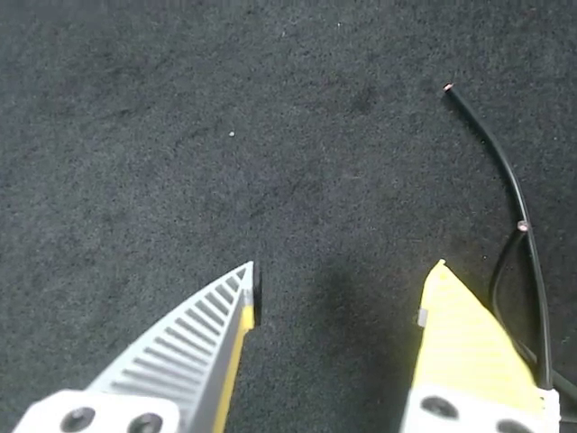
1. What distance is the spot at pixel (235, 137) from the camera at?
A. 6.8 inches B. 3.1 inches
A. 6.8 inches
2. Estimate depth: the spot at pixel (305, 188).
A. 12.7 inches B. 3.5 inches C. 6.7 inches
C. 6.7 inches
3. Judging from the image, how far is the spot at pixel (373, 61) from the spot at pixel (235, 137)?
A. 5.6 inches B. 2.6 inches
B. 2.6 inches
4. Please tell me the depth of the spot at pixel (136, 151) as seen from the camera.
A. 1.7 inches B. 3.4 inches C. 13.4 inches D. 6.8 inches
D. 6.8 inches
